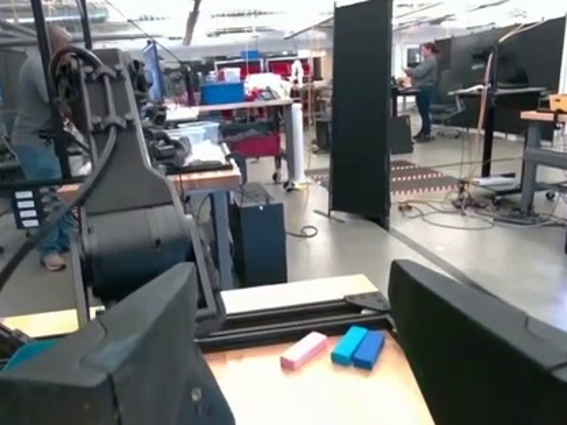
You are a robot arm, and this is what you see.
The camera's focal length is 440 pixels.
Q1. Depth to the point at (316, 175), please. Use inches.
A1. 198.6in

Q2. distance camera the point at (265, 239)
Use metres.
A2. 2.406m

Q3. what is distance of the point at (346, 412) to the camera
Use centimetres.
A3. 51.1cm

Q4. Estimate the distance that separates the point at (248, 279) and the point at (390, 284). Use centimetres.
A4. 231.8cm

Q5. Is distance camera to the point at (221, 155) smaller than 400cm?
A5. yes

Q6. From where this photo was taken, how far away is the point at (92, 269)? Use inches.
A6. 9.5in

